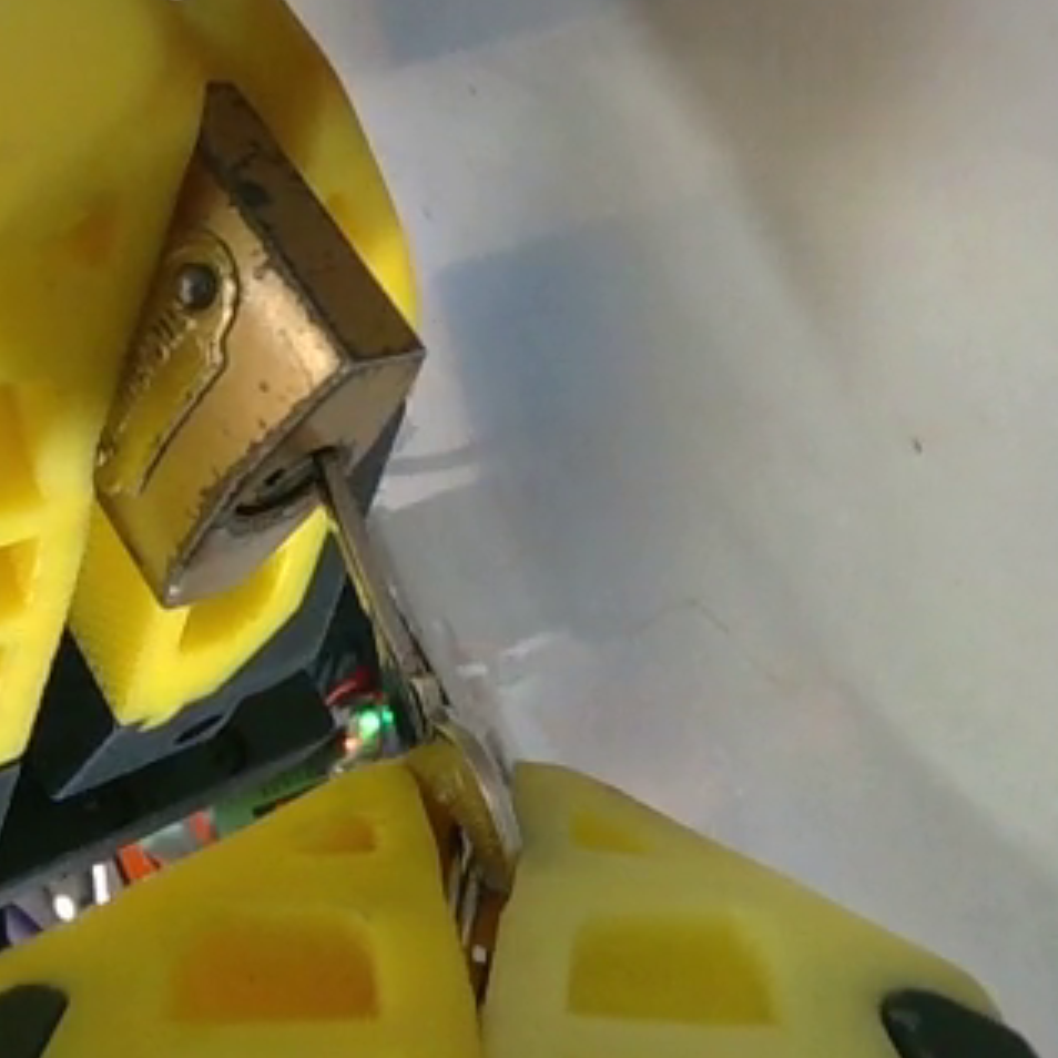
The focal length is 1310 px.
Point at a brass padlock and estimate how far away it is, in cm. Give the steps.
Pixel: (247, 374)
Opposite edges: (138, 326), (402, 406)
Size in pixels = sqrt((402 - 138)^2 + (406 - 326)^2) = 276 px
Actual size: about 1.9 cm
Distance = focal length * actual size / size in pixels = 1310 * 1.9 / 276 = 9.0 cm
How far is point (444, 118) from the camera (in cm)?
17.1
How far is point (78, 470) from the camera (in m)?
0.089
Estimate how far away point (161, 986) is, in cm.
6.5
